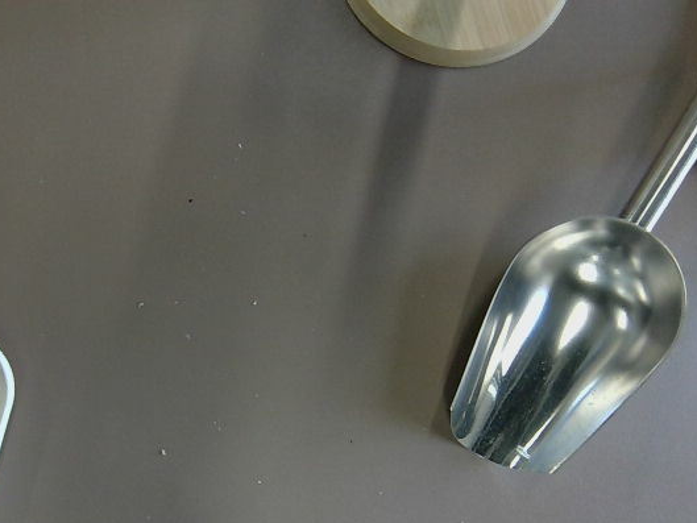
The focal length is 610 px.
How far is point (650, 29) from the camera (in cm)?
37.6
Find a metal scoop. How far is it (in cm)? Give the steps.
Position in the image: (584, 316)
Edge pixels: (546, 232), (667, 349)
Size in pixels = sqrt((667 - 546)^2 + (349 - 232)^2) = 168 px
Physical size: about 8.9 cm
Depth = focal length * physical size / size in pixels = 610 * 8.9 / 168 = 32.3 cm
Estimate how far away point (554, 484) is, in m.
0.36
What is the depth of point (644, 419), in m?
0.36
